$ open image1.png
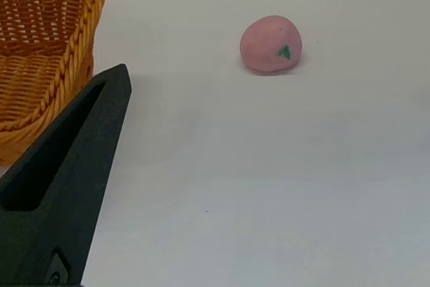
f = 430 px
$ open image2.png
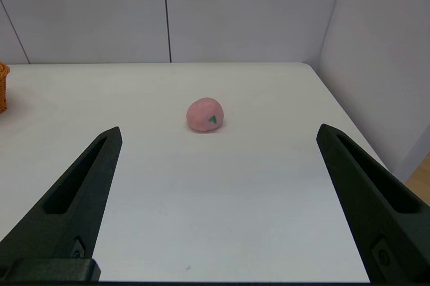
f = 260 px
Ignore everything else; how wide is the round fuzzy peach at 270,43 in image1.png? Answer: Probably around 6.1 centimetres.
